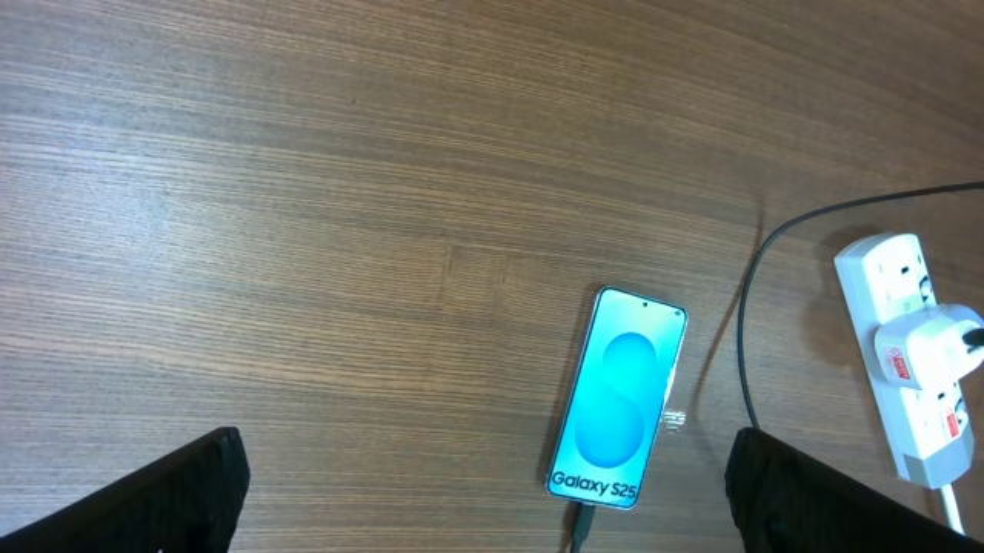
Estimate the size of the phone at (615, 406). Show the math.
Physical size: about 14.6 cm
Edge pixels: (588, 503), (646, 298)
Size in pixels = sqrt((646 - 588)^2 + (503 - 298)^2) = 213 px
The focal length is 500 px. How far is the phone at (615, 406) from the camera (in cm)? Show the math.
Depth = focal length * physical size / size in pixels = 500 * 14.6 / 213 = 34.3 cm
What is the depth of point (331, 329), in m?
0.303
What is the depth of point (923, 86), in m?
0.406
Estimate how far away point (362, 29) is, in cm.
30.1
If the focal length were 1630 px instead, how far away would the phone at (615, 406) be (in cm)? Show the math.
Depth = focal length * physical size / size in pixels = 1630 * 14.6 / 213 = 111.7 cm
